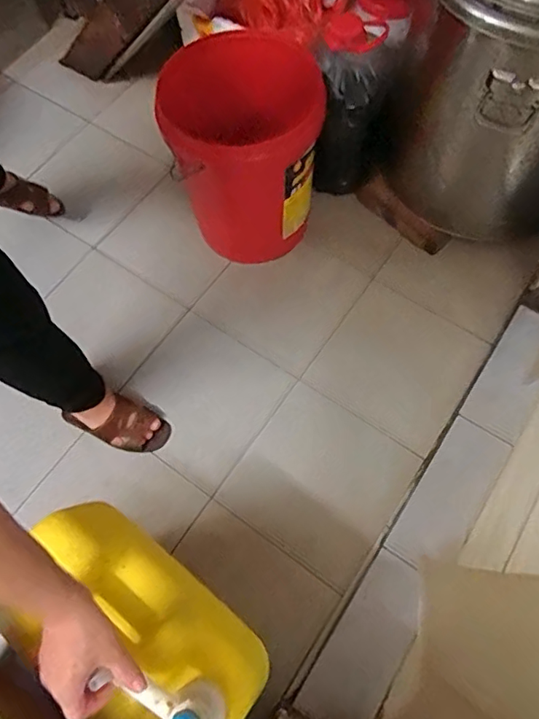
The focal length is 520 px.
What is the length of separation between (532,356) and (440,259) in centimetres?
31.1

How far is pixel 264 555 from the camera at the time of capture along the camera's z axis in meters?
0.997

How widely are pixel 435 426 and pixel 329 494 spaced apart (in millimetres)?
262

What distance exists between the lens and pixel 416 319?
1.191 metres

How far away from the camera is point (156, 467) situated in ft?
3.545

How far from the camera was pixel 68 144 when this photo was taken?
60.87 inches

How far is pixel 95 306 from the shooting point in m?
1.261

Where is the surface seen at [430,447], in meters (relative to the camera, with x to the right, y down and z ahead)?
(0.327, 0.179, 1.063)

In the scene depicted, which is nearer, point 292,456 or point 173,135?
point 173,135

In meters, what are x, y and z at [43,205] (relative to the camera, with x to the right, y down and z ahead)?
(-0.537, -0.366, 1.237)

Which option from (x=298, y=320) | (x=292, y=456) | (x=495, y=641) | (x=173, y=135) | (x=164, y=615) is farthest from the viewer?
(x=495, y=641)

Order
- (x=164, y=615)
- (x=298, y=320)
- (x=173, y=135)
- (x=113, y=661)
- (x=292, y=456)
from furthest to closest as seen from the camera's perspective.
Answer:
(x=298, y=320)
(x=292, y=456)
(x=173, y=135)
(x=164, y=615)
(x=113, y=661)

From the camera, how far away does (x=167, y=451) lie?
1098 mm

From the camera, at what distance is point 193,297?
4.201 ft

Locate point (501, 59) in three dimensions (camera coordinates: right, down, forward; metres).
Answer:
(0.384, -0.497, 0.864)

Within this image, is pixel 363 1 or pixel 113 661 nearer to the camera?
pixel 113 661

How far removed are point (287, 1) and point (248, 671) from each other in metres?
1.338

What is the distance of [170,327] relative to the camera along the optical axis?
1235mm

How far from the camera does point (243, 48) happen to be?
3.418 feet

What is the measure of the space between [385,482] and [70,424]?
66.2 cm

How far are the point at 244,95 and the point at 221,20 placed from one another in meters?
0.373

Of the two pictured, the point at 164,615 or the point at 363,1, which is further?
the point at 363,1

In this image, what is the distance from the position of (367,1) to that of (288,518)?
1133 mm
